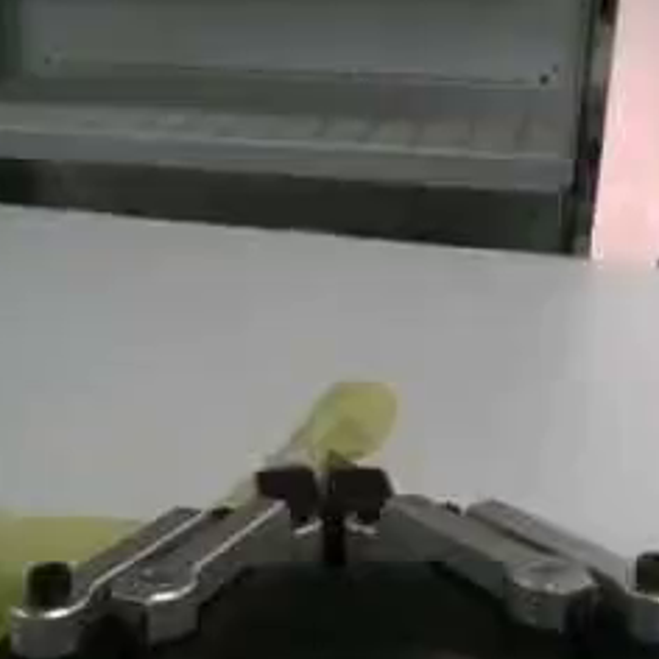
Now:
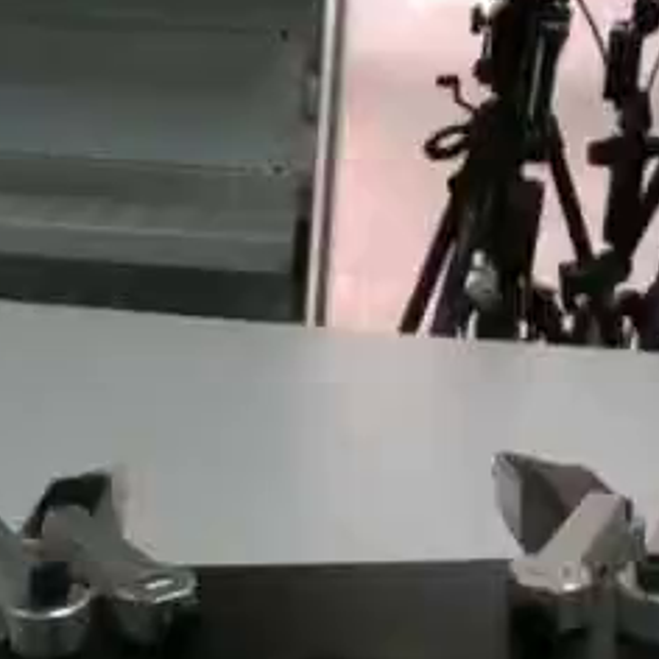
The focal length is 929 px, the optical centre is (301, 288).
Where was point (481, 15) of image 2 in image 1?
out of view
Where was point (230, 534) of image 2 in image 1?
[586, 511]
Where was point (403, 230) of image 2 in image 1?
out of view
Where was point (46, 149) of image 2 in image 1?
[304, 65]
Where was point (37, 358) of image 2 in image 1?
[341, 296]
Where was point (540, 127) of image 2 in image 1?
out of view
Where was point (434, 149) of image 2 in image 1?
out of view
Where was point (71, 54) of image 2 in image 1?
out of view
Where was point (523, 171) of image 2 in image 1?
out of view
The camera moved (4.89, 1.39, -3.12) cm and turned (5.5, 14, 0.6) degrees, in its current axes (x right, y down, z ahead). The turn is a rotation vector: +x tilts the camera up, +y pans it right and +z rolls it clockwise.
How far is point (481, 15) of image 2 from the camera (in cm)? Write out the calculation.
In image 1: out of view, so can't triangulate
Estimated depth ~ 112.8 cm
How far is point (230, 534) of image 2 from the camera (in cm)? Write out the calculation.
In image 1: (586, 511)
Lens distortion: small
Corrected for the turn = (586, 511) rotated by (-5.5, -14, -0.6) degrees = (358, 594)
Shift in x = 358 - 230 = 128 px
Pixels from centre = 358 - 301 = 57 px
Depth = (focal length * move right - pixels from centre * move ahead) / shift = (929 * 4.89 - 57 * (-3.12)) / 128 = (4542.81 - (-177.84)) / 128 = 4720.65 / 128 = 36.9 cm
